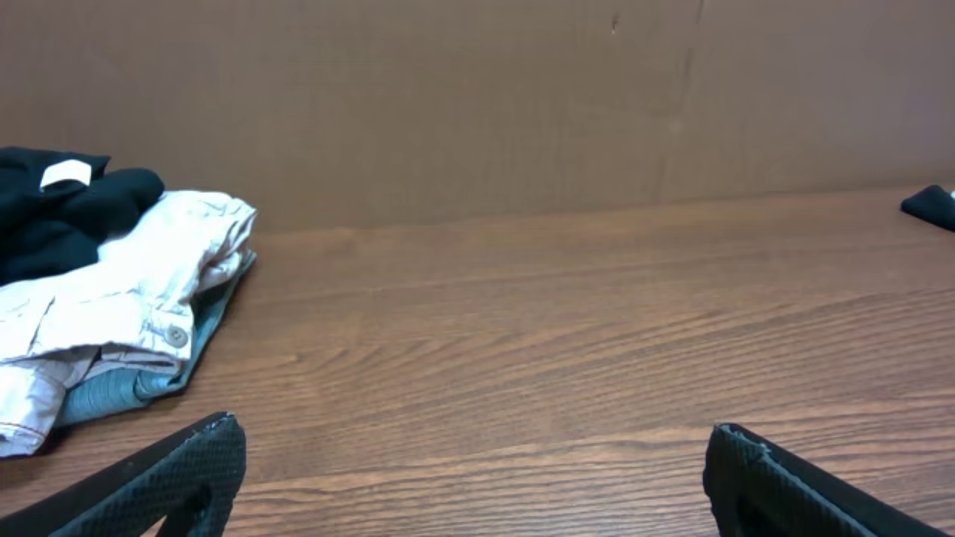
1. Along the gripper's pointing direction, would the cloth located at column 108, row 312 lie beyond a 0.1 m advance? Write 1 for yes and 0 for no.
1
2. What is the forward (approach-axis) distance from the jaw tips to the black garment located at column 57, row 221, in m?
Roughly 0.258 m ahead of the tips.
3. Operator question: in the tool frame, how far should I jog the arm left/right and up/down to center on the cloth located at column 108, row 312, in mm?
The alignment correction needed for the cloth located at column 108, row 312 in the gripper's frame is 240 mm to the left and 90 mm down.
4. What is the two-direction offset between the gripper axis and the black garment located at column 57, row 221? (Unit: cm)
The in-plane displacement from the gripper axis to the black garment located at column 57, row 221 amounts to 30.7 cm to the left and 5.0 cm down.
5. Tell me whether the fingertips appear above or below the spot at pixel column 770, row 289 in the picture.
In the picture, the fingertips are below the spot at pixel column 770, row 289.
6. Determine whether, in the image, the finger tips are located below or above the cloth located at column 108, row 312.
The finger tips appear below the cloth located at column 108, row 312 in the image.
